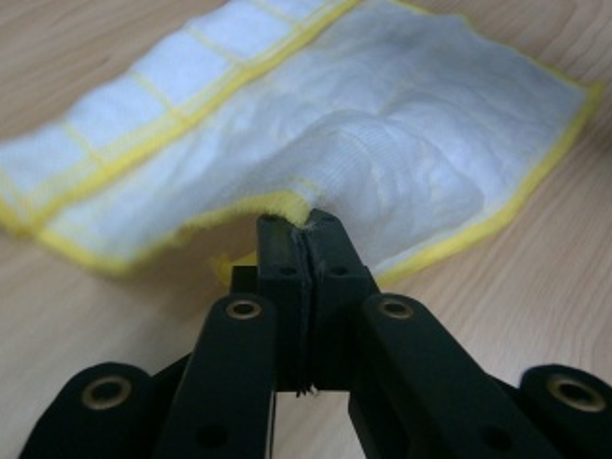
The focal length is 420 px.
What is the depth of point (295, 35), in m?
0.247
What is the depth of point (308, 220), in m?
0.119
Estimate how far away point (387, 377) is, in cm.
6.3
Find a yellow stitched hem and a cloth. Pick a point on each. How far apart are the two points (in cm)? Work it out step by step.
Yellow stitched hem: pixel (459, 241), depth ≈ 18.4 cm
Cloth: pixel (240, 115), depth ≈ 21.9 cm
Gap across the image ≈ 11.9 cm
Depth gap = 21.9 − 18.4 = 3.5 cm
Distance = √(gap across the image² + depth gap²) = √(11.9² + 3.5²) = 12.4 cm
